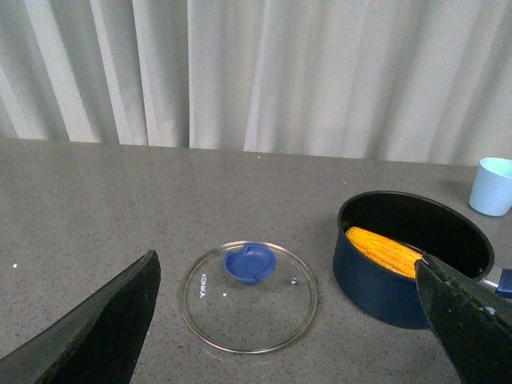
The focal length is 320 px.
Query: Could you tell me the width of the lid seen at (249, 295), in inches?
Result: 6.6 inches
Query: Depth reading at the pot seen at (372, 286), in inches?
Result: 13.5 inches
